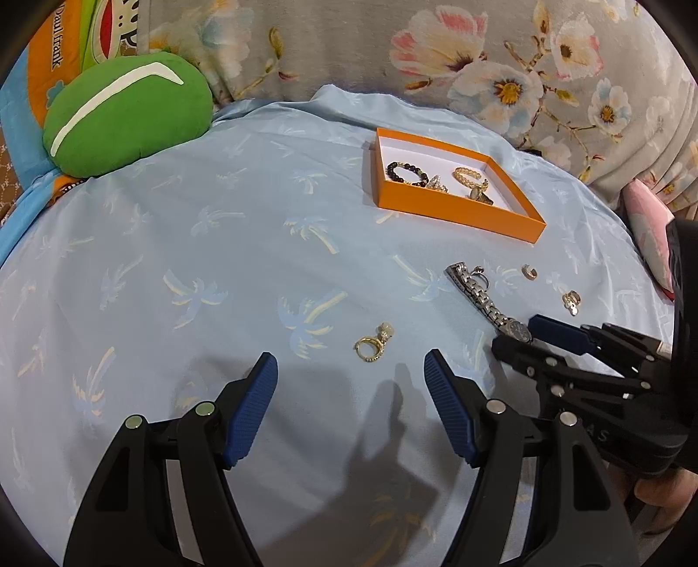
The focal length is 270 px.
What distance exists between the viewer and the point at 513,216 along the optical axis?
25.0 centimetres

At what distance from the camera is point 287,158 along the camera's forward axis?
306mm

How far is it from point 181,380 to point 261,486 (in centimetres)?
6.9

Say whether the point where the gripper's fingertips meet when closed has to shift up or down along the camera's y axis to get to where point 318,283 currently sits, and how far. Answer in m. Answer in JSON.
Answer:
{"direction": "up", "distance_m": 0.035}

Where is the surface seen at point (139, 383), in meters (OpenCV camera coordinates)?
(-0.116, 0.055, 0.107)

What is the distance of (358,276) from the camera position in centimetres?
18.9

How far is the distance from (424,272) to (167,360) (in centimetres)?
18.7

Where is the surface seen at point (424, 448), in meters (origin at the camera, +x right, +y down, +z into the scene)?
(0.038, 0.083, 0.112)

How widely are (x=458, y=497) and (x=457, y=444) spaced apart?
0.205 ft

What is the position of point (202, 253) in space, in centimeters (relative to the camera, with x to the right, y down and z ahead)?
(-11.1, -2.2, 18.1)

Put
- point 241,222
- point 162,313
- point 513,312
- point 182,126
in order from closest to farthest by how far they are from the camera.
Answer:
point 162,313 → point 513,312 → point 241,222 → point 182,126

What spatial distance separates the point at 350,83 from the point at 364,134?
149 millimetres

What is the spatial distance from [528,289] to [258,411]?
0.238 meters

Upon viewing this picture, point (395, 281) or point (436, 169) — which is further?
point (436, 169)

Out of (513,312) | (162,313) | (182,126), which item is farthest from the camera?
(182,126)

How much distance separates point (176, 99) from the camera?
311 millimetres

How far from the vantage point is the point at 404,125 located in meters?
0.409

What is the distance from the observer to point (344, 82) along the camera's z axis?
0.422 meters

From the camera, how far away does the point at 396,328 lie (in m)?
0.162

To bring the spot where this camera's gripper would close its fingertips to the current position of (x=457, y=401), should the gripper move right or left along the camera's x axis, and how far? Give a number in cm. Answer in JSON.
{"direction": "right", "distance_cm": 3.7}

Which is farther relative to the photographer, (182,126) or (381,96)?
(381,96)

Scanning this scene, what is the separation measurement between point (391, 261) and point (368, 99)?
0.392 metres

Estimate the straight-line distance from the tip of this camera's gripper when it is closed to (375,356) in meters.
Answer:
0.023

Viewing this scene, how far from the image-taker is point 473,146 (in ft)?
1.349

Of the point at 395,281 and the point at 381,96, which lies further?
the point at 381,96

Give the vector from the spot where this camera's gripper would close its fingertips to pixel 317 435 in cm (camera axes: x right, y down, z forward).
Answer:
(-1.5, 3.7, -1.8)

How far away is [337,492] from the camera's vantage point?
94 millimetres
